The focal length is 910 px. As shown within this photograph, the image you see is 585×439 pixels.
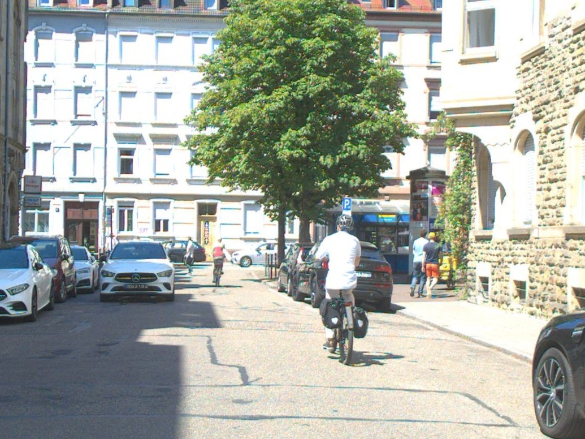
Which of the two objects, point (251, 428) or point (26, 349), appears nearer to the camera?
point (251, 428)

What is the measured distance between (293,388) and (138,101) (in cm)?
5244

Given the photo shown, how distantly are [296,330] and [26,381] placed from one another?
6478mm

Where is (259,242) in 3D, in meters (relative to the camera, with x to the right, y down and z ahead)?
(-2.23, 1.49, 60.68)

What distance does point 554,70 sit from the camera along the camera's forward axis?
62.3ft

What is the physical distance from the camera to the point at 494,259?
22360 millimetres

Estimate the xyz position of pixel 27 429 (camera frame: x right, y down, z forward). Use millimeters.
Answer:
(-2112, 1595, 7142)

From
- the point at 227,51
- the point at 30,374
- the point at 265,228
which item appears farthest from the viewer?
the point at 265,228

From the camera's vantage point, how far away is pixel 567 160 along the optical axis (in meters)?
18.3

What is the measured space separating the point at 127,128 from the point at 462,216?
3847 cm

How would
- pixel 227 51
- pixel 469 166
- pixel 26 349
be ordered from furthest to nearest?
pixel 227 51 > pixel 469 166 > pixel 26 349

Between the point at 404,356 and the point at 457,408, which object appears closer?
the point at 457,408

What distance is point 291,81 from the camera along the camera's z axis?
31.6 m

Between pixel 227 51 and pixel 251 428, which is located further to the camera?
pixel 227 51

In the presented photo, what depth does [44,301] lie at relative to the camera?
59.9 feet

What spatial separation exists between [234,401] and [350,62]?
25030 millimetres

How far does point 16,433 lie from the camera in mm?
7055

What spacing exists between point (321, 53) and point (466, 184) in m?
8.72

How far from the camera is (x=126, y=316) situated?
17314 millimetres

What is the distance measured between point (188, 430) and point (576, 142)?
13065 mm

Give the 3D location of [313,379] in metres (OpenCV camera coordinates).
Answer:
(0.23, 1.67, 10.01)

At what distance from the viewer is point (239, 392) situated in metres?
8.98

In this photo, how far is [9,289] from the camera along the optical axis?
53.5 ft
